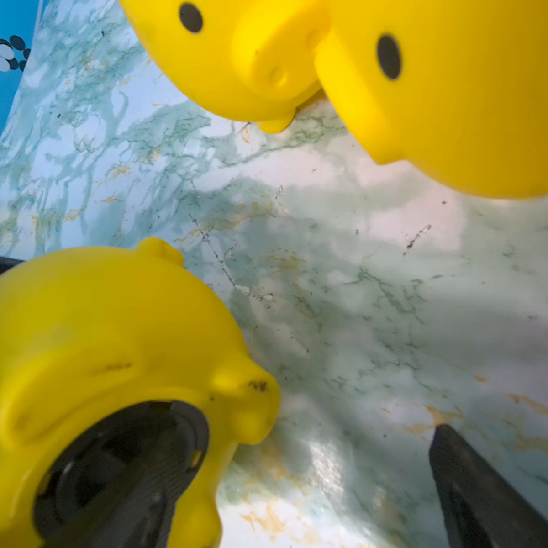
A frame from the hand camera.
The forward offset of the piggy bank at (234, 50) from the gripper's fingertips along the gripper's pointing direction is 61 mm.
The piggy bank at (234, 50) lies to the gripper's left.
